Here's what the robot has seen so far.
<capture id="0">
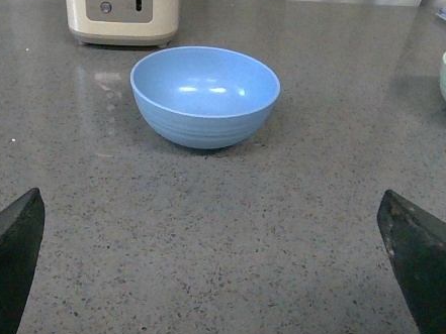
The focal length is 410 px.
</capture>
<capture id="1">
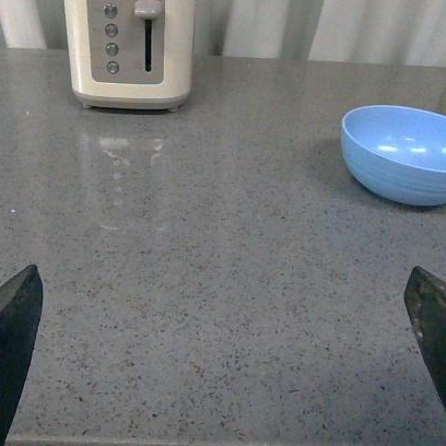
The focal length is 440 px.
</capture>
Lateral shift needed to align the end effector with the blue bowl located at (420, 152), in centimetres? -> 23.6 cm right
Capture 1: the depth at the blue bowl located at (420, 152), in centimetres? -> 43.8 cm
